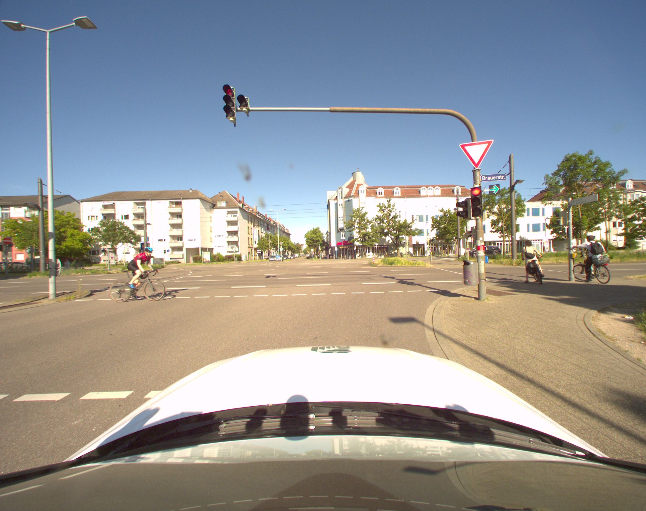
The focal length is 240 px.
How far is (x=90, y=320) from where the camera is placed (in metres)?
5.74

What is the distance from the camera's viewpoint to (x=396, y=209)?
56550mm

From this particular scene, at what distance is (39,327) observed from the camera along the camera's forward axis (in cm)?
522

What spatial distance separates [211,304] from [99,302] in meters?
4.19

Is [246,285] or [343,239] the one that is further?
[343,239]

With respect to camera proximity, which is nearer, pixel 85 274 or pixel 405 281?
pixel 405 281

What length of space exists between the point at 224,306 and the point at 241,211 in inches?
2476

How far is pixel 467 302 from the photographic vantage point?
6539 mm

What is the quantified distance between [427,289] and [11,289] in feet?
70.3

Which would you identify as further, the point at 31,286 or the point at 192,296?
the point at 31,286

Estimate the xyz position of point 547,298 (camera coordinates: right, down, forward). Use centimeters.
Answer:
(603, 118, 662)

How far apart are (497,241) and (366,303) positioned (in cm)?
5726

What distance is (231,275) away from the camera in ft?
57.8

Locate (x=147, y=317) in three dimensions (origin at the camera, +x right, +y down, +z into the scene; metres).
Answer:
(-4.42, 1.54, 5.94)

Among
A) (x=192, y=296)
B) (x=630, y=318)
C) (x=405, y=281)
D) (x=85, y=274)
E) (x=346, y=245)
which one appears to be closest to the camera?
(x=630, y=318)

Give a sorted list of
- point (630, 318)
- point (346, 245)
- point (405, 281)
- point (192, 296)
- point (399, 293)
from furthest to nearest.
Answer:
point (346, 245)
point (405, 281)
point (192, 296)
point (399, 293)
point (630, 318)

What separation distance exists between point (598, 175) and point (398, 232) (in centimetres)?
3408

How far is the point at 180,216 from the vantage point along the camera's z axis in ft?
198

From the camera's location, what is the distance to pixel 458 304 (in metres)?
6.32

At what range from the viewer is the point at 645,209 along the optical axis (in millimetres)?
38465

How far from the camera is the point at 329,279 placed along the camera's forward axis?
41.9ft

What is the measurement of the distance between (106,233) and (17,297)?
4037cm

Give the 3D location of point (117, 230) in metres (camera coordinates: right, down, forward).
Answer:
(-39.65, -4.35, 45.63)
